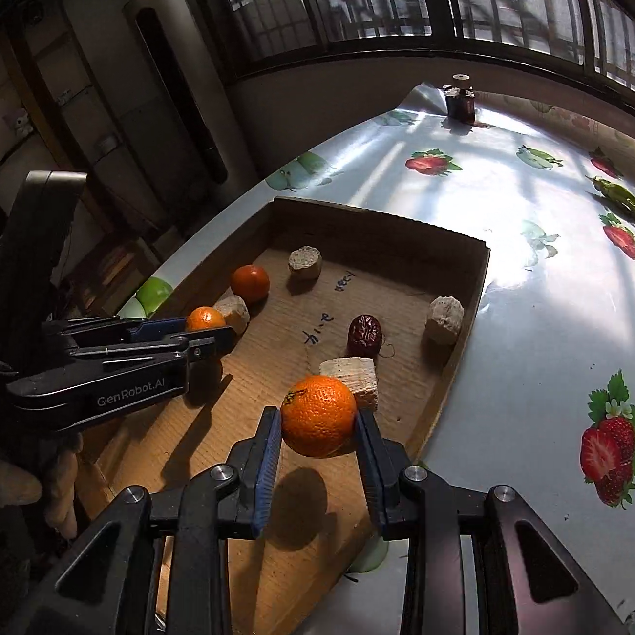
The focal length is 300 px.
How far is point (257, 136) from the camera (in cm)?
159.3
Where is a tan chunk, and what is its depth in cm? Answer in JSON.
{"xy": [445, 314], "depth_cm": 16.5}
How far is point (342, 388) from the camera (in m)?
0.12
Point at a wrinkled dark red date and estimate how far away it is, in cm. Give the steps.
Location: (363, 342)
Opposite edges: (348, 334), (382, 336)
Size in pixels = sqrt((382 - 348)^2 + (336 - 334)^2) = 34 px
Real size: about 2.0 cm
Depth = focal length * real size / size in pixels = 300 * 2.0 / 34 = 17.6 cm
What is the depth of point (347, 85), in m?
1.02
